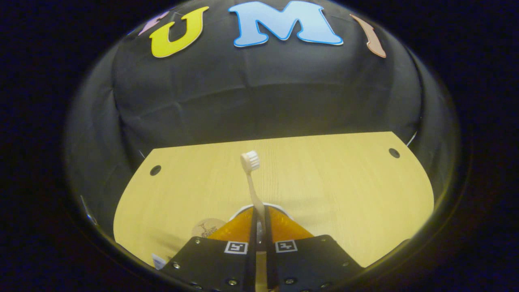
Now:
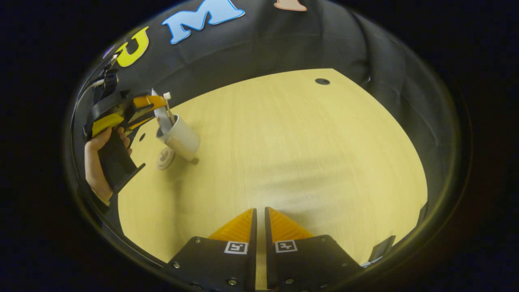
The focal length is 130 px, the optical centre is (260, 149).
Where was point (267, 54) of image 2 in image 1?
[348, 106]
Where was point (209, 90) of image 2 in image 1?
[267, 133]
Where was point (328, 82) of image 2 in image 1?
[398, 154]
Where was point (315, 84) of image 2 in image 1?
[389, 155]
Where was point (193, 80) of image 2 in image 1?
[250, 113]
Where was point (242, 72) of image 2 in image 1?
[316, 122]
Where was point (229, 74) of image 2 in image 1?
[301, 120]
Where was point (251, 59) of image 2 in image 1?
[333, 107]
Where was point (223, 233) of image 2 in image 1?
on the gripper
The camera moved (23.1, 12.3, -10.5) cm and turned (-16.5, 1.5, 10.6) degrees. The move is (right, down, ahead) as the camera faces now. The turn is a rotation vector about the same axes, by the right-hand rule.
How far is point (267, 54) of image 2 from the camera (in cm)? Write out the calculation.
Same point in image 1: (348, 106)
Lens distortion: too large to triangulate
Depth by eye ≈ 40.5 cm
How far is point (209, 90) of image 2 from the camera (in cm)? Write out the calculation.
Same point in image 1: (267, 133)
Lens distortion: too large to triangulate
Depth by eye ≈ 52.4 cm
